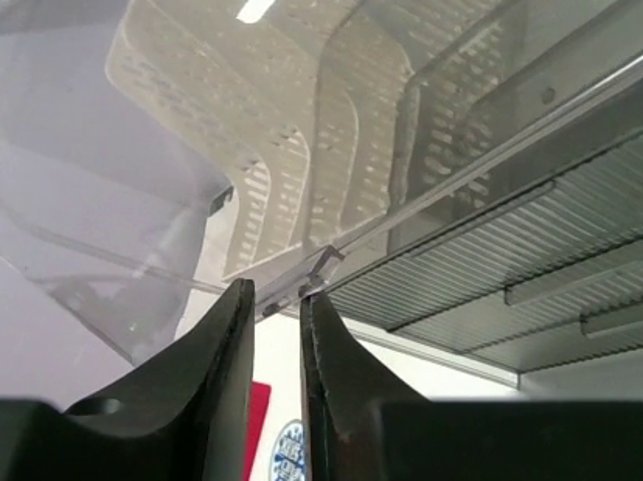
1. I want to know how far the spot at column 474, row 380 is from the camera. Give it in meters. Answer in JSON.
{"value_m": 0.412}
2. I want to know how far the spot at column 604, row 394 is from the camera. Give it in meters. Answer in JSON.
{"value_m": 0.327}
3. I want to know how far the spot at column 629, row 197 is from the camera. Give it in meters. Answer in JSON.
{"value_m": 0.231}
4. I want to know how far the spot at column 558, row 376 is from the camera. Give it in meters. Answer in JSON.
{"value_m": 0.356}
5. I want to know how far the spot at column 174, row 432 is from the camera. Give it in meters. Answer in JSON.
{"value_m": 0.060}
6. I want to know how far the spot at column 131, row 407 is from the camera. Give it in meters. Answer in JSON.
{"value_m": 0.073}
